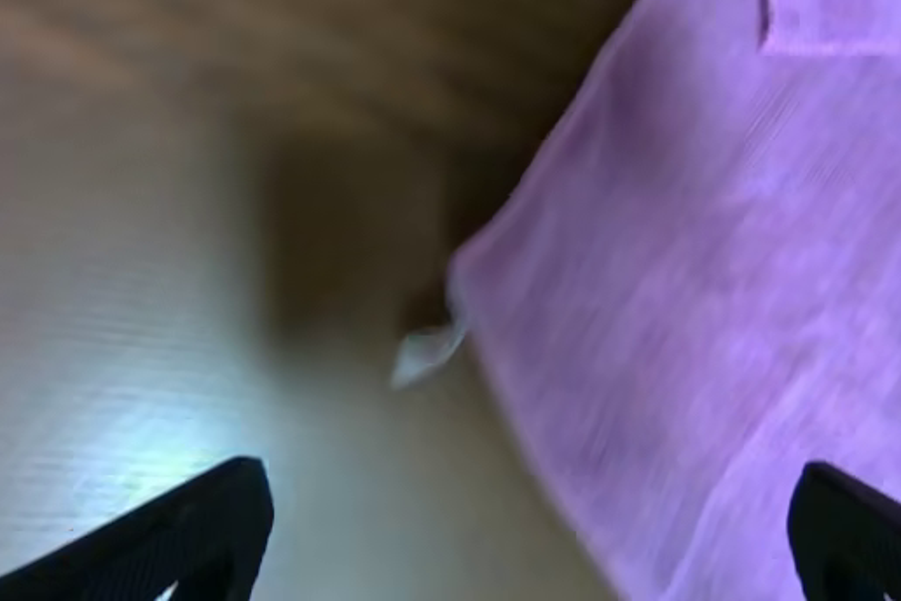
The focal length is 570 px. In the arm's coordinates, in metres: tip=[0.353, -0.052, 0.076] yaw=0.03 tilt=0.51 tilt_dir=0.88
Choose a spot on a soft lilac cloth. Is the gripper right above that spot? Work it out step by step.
Soft lilac cloth: pixel (767, 276)
Spot straight below the gripper: (423, 373)
Error right in the image ~ 0.131 m
Error up in the image ~ 0.029 m
Image right, in the arm's axes = (cos(yaw), sin(yaw)) = (cos(0.03), sin(0.03)) = (1.000, 0.030)
Image up, in the arm's axes = (-sin(yaw), cos(yaw)) = (-0.030, 1.000)
Move = error right * image right + error up * image up = 0.131 * (1.000, 0.030) + 0.029 * (-0.030, 1.000) = (0.130, 0.033) m
Goal = tip + move = (0.353, -0.052) + (0.130, 0.033) = (0.483, -0.019) m
Length of the move = sqrt(0.130**2 + 0.033**2) = 0.134 m
Lined up (within 0.02 m)? 0.134 >= 0.02, so no
